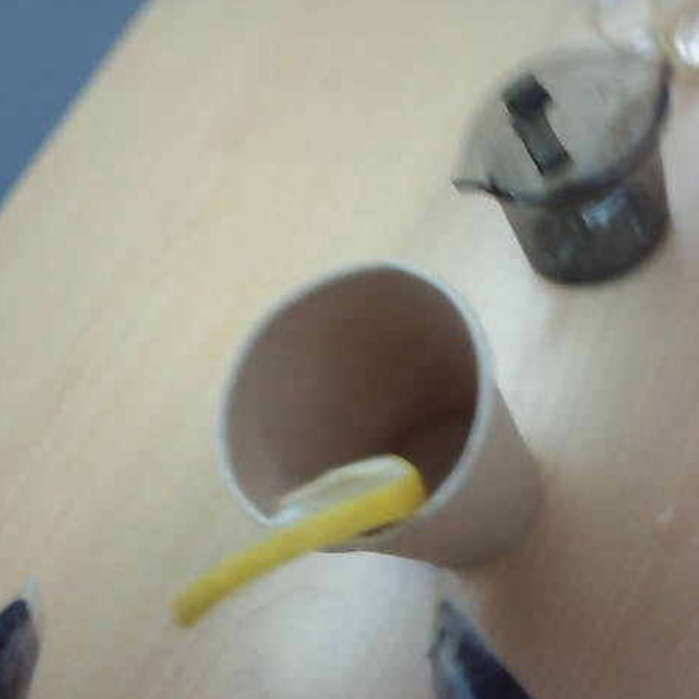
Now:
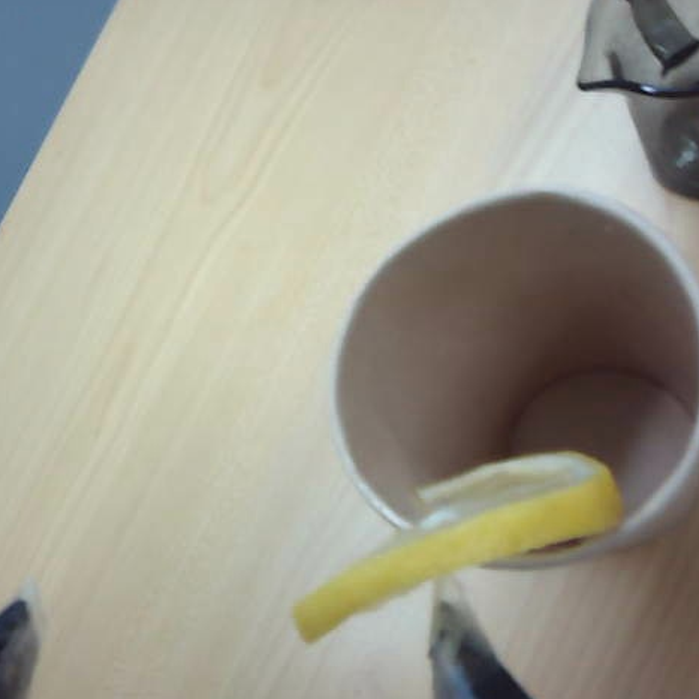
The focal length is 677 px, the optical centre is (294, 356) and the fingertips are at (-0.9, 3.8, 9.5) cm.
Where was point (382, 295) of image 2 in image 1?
[268, 339]
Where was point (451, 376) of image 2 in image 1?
[331, 413]
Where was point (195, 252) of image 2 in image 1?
[149, 287]
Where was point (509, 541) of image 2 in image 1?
[336, 529]
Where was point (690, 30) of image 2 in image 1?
[562, 142]
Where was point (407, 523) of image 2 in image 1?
[268, 521]
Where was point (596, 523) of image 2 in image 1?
[400, 511]
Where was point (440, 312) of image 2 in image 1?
[319, 357]
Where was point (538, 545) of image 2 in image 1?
[356, 532]
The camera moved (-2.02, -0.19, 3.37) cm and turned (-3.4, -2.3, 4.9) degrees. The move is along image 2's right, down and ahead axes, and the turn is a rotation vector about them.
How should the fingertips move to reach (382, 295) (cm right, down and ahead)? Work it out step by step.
In image 1: (268, 339)
Lens distortion: small
Without the rotation = (268, 339) rotated by (3.4, 2.3, -4.9) degrees = (292, 300)
Disparity in x = 292 - 382 = -90 px
Pixels from centre = 292 - 294 = -2 px
Depth = (focal length × move right - pixels from centre × move ahead) / disparity = (677 × (-2.02) - (-2) × 3.37) / (-90) = (-1367.54 - (-6.74)) / (-90) = -1360.8 / (-90) = 15.1 cm
Right of the camera = (x - centre x) × depth / focal length = (382 - 294) × 15.1 / 677 = 2.0 cm
Down from the camera = (y - centre y) × depth / focal length = (295 - 356) × 15.1 / 677 = -1.4 cm
Offset = (right, down, depth) - fingertips = (2.0, -1.4, 15.1) - (-0.9, 3.8, 9.5) = (2.9, -5.2, 5.6) cm
Would closing now pinch that exact spot? no
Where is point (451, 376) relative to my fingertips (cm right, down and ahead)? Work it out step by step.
In image 1: (331, 413)
Lens distortion: small
Without the rotation = (331, 413) rotated by (3.4, 2.3, -4.9) degrees = (361, 368)
Disparity in x = 361 - 451 = -90 px
Pixels from centre = 361 - 294 = 67 px
Depth = (focal length × move right - pixels from centre × move ahead) / disparity = (677 × (-2.02) - 67 × 3.37) / (-90) = (-1367.54 - 225.79) / (-90) = -1593.33 / (-90) = 17.7 cm
Right of the camera = (x - centre x) × depth / focal length = (451 - 294) × 17.7 / 677 = 4.1 cm
Down from the camera = (y - centre y) × depth / focal length = (376 - 356) × 17.7 / 677 = 0.5 cm
Offset = (right, down, depth) - fingertips = (4.1, 0.5, 17.7) - (-0.9, 3.8, 9.5) = (5.0, -3.3, 8.2) cm
Would closing now pinch that exact spot? no
